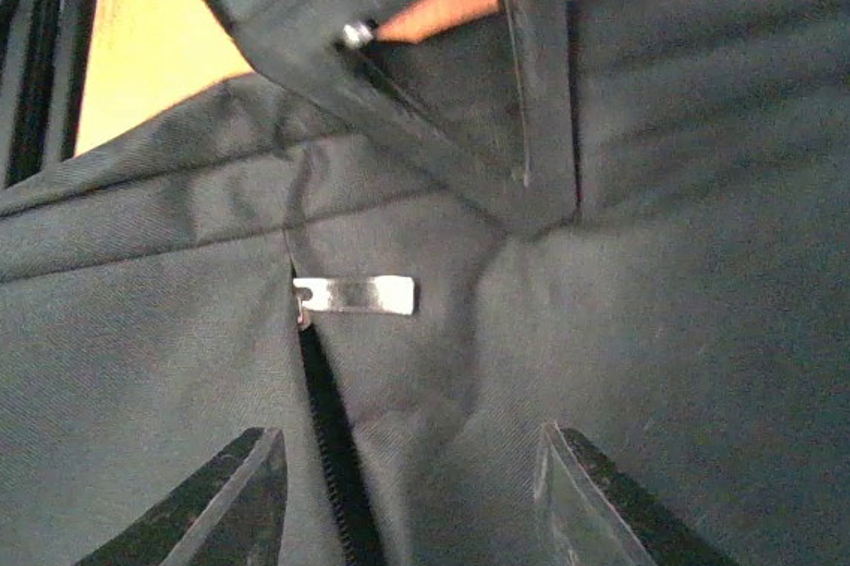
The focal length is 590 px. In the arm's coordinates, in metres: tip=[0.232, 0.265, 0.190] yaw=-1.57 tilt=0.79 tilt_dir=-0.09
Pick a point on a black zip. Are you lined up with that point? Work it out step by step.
Black zip: pixel (365, 560)
Where the gripper would land if it went straight down: (394, 459)
Error right in the picture ~ -0.006 m
Error up in the picture ~ -0.024 m
Picture right, in the arm's axes = (cos(yaw), sin(yaw)) = (cos(-1.57), sin(-1.57)) = (0.001, -1.000)
Picture up, in the arm's axes = (-sin(yaw), cos(yaw)) = (1.000, 0.001)
Move = error right * picture right + error up * picture up = -0.006 * (0.001, -1.000) + (-0.024) * (1.000, 0.001) = (-0.024, 0.006) m
New position = tip + move = (0.232, 0.265) + (-0.024, 0.006) = (0.208, 0.271) m
Length of the move = sqrt((-0.024)**2 + 0.006**2) = 0.025 m
Lined up (within 0.02 m)? 0.025 >= 0.02, so no
